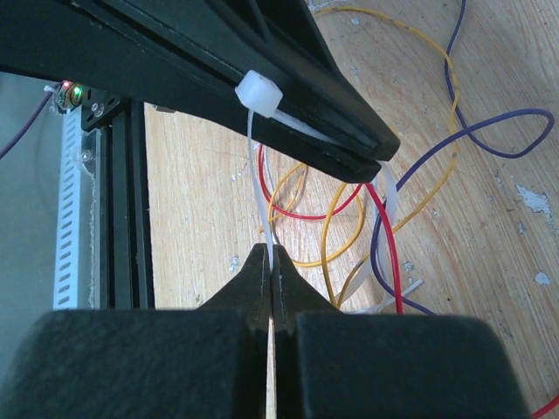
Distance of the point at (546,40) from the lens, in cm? 16.9cm
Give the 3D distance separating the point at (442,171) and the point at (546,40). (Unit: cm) 8.0cm
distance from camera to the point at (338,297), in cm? 18.9cm
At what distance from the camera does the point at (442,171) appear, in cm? 17.8cm
